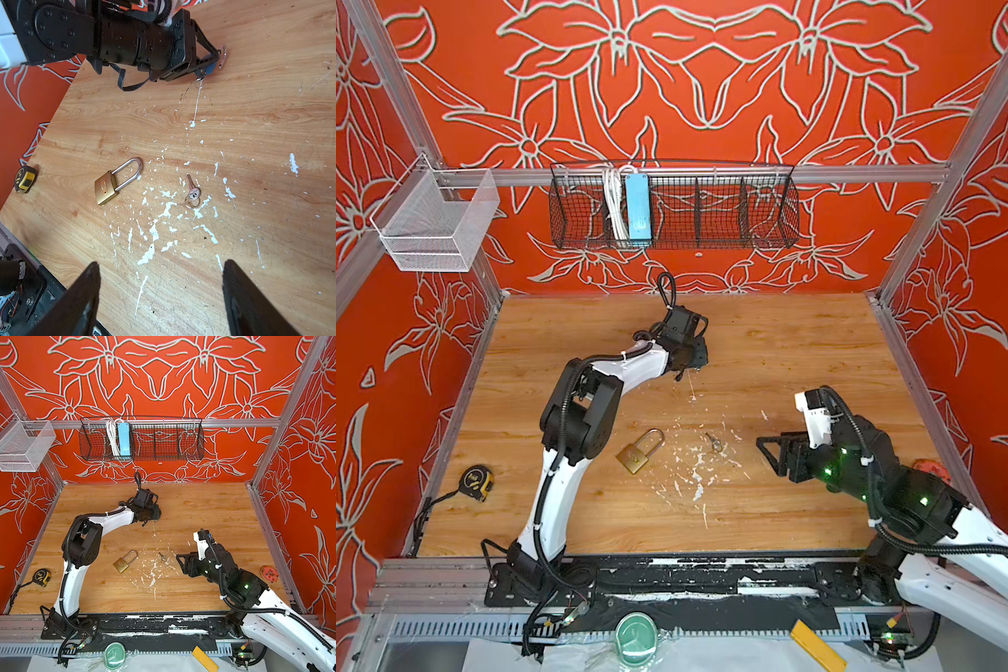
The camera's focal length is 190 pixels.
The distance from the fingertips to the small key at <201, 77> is 342 mm.
